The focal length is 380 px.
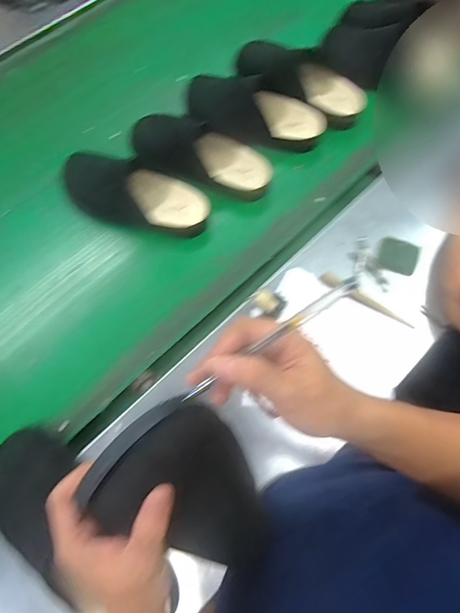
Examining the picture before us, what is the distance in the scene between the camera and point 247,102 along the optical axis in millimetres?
665

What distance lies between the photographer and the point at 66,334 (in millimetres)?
619

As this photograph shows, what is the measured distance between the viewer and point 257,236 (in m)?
0.694

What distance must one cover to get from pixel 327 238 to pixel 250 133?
23.9 cm

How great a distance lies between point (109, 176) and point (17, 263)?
221 mm

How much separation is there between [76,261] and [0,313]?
5.83 inches

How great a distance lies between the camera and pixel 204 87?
0.690 metres

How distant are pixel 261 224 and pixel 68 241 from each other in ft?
1.129

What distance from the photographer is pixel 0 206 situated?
0.698 m

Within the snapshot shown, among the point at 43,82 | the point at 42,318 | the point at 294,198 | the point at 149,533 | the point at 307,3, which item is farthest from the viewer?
the point at 307,3

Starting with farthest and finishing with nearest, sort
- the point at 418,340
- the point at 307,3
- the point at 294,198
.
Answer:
the point at 307,3
the point at 294,198
the point at 418,340

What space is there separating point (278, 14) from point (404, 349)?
833mm

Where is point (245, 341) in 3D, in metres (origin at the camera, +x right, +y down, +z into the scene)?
(0.010, 0.024, 0.258)

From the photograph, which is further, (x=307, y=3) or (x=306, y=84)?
(x=307, y=3)

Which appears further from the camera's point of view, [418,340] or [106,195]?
[106,195]

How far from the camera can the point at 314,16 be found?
0.908 m

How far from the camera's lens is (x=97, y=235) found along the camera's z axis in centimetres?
67.4

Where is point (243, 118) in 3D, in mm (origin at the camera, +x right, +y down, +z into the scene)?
(23, -333, 680)

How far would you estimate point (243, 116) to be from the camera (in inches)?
26.69

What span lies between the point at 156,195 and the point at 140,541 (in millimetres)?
527

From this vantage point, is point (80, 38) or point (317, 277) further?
point (80, 38)

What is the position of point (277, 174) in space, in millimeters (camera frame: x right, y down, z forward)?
(87, -242, 702)

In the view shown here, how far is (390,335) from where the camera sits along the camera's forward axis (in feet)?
1.892
